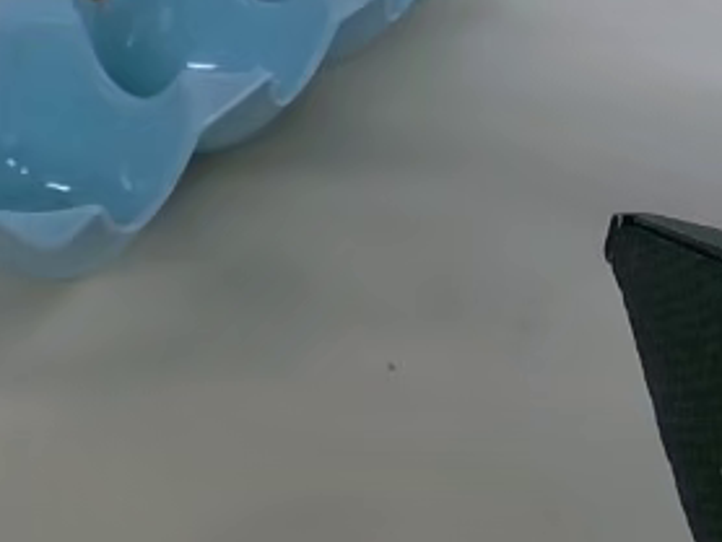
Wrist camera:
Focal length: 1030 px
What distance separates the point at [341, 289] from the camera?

Depth: 18.9 cm.

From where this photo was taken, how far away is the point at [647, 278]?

The depth is 10.3 cm.

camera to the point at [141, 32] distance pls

That's 20.2 cm.

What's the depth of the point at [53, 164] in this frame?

Approximately 17.8 cm.

